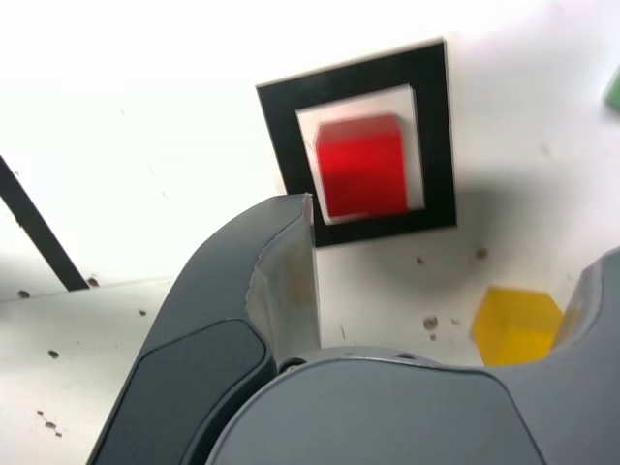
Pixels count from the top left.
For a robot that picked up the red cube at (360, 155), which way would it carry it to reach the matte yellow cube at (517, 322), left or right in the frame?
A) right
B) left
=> A)
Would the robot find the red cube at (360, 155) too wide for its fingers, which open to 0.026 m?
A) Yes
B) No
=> A)
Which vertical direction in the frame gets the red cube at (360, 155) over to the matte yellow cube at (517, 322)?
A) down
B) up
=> A)
